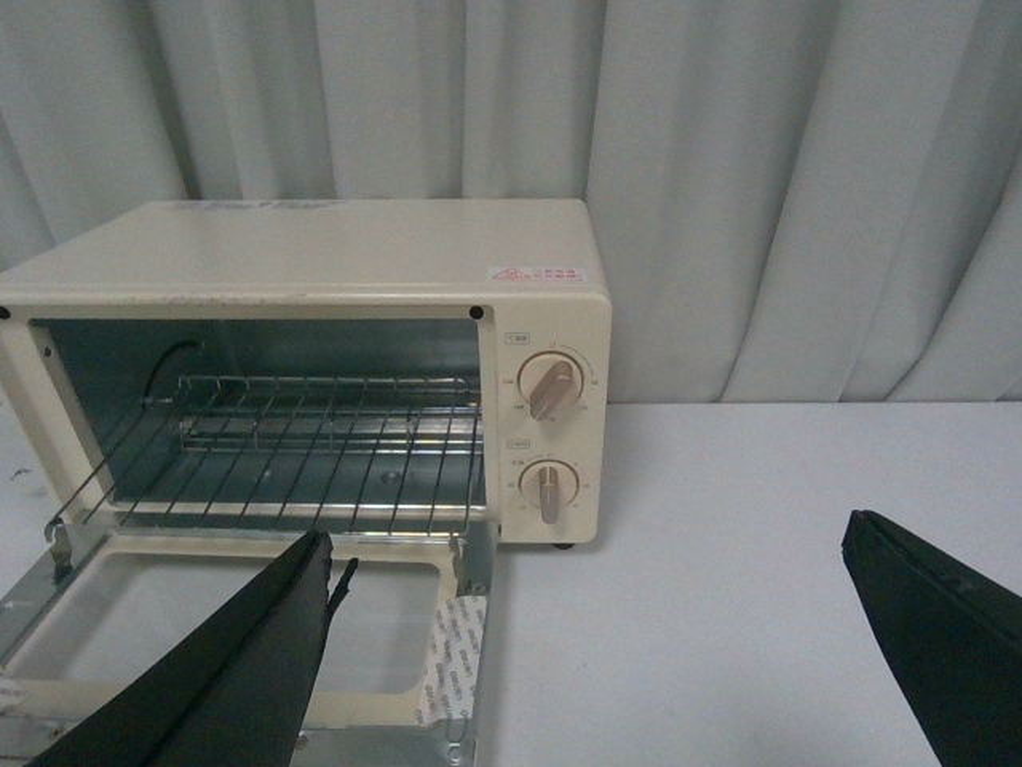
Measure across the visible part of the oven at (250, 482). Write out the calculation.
Actual span ≈ 35.0 cm
Endpoints: (50, 482), (598, 482)
Apparent span = 598 − 50 = 548 px
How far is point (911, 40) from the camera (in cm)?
41.3
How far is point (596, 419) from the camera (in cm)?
36.7
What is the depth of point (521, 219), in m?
0.449
